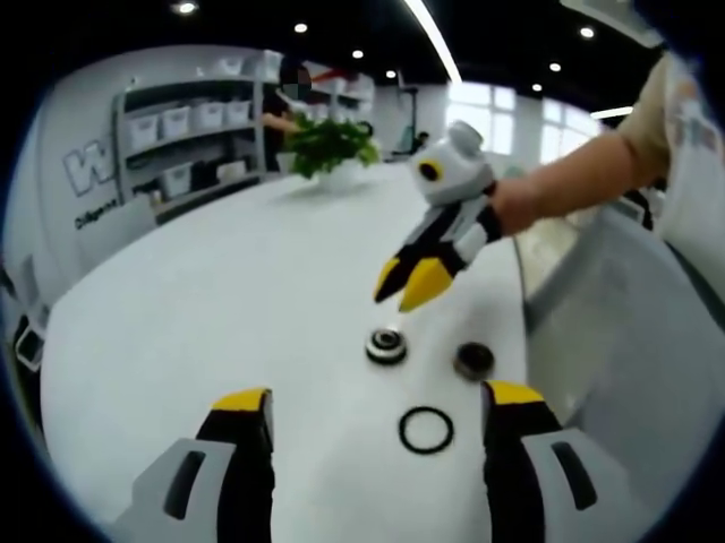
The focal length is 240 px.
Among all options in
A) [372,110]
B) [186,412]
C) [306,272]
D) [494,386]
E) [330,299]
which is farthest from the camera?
[372,110]

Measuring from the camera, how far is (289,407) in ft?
0.61

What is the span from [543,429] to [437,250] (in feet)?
0.54

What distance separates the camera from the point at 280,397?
0.19 metres

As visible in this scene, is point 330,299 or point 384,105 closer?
point 330,299

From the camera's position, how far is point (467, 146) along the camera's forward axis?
19.3 centimetres

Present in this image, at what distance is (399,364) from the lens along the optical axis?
9.10 inches

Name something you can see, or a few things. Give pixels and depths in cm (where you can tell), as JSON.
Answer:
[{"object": "potted plant", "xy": [330, 146], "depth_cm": 71.4}, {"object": "loose black rubber ring", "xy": [427, 430]}]

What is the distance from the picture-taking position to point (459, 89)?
3.53 meters

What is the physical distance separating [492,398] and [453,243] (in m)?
0.13

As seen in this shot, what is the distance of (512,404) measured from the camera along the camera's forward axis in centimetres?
7.9

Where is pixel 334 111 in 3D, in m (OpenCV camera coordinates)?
(-0.541, -2.442, 2.896)

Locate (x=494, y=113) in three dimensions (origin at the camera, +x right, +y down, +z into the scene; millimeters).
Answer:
(2437, -3253, 3491)

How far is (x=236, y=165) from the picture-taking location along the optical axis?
2.04m

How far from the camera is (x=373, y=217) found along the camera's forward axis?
1.958 ft

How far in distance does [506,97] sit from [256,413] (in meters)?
5.50

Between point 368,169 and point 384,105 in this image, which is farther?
point 384,105

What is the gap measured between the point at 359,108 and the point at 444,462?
4.82m
